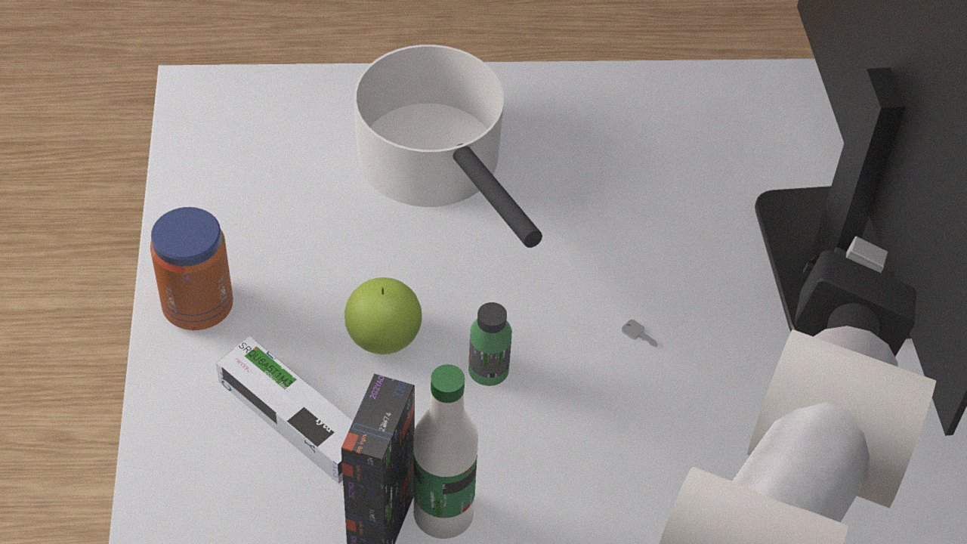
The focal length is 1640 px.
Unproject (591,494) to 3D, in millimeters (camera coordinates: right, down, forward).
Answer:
(108, 223, 1642)

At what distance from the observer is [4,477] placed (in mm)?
2485

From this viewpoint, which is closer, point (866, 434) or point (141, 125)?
point (866, 434)

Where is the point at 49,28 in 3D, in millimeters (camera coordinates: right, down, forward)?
(-823, -462, 3102)

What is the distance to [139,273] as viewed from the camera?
179.7 cm

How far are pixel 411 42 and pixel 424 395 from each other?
1514mm

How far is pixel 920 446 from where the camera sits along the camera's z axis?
5.548 ft

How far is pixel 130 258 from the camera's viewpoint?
2761 millimetres

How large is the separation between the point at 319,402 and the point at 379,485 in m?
0.212

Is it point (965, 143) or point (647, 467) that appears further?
point (647, 467)

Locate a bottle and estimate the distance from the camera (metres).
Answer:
(445, 459), 1.494 metres

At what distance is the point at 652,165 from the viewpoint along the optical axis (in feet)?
6.315

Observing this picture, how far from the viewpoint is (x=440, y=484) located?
5.006 ft

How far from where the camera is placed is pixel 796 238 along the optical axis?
1.849 metres

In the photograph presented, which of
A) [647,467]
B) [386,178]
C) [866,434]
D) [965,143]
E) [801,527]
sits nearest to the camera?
[801,527]

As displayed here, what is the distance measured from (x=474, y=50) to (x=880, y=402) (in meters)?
2.027

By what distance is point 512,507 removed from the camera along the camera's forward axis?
1629 millimetres

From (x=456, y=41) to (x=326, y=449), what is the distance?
63.83 inches
